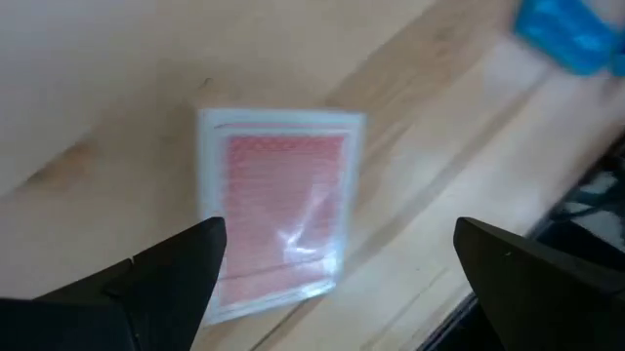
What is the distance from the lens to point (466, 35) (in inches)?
6.86

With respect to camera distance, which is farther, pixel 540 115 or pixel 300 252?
pixel 540 115

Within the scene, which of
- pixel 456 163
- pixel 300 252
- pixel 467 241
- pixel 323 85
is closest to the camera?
pixel 467 241

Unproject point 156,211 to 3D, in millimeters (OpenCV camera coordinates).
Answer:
(-64, 13, 128)

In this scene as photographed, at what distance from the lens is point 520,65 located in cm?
20.6

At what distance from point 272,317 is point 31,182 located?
13.1 cm

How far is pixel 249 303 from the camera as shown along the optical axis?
161 millimetres

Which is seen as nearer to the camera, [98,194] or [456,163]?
[98,194]

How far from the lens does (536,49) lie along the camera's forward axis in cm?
20.8

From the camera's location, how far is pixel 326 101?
0.148 metres

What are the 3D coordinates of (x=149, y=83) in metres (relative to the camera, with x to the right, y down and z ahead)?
(-0.058, -0.034, 0.111)

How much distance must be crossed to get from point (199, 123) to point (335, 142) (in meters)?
0.061

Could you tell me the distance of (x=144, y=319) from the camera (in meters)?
0.064

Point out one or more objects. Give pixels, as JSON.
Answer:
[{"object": "clear sleeve", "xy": [278, 205]}]

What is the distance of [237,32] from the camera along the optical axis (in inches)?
4.69

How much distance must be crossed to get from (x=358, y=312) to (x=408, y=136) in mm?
125

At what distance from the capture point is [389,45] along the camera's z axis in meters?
0.153

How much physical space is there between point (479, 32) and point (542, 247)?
145mm
